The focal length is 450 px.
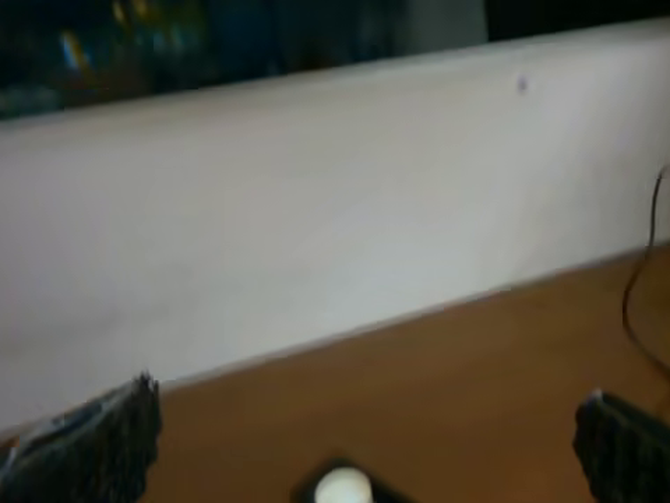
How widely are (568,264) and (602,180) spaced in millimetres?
157

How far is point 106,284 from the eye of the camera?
620 mm

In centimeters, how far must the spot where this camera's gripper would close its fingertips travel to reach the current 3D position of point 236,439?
54.0

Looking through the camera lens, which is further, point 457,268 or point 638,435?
point 457,268

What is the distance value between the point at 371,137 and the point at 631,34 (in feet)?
1.509

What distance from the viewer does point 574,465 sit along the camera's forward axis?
441 mm

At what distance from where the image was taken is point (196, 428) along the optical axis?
2.016 ft

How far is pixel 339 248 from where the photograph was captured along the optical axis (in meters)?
0.675

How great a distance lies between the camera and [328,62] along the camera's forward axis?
0.648 metres

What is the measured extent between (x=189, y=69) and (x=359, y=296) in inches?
15.67

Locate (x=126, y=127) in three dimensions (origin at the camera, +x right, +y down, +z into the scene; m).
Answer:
(-0.251, -0.149, 0.571)

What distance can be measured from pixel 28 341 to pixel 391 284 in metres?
0.498

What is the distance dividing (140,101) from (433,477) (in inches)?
22.86

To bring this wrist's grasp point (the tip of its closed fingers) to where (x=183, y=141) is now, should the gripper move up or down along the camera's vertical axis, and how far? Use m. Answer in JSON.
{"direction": "up", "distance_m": 0.172}

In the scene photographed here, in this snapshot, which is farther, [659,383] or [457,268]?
[457,268]

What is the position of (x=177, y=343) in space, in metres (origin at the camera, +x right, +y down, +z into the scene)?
(-0.221, 0.130, 0.665)

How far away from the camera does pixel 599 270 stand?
2.648 ft

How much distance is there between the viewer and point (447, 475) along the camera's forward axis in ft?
1.520

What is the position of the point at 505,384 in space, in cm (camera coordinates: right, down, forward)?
(22.4, 17.4, 57.3)

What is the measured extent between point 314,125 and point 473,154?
0.248 meters

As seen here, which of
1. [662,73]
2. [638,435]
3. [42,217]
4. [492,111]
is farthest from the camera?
[662,73]

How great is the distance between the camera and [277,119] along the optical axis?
0.604 metres

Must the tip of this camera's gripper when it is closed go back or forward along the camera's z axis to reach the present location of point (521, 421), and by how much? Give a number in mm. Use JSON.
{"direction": "forward", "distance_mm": 416}

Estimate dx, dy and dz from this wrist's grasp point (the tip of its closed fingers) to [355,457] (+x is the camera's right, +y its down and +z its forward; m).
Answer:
(0.016, 0.200, 0.418)

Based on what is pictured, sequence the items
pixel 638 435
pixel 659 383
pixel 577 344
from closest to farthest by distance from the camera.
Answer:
pixel 638 435, pixel 659 383, pixel 577 344

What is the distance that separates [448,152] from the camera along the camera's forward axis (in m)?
0.669

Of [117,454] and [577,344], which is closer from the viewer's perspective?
[117,454]
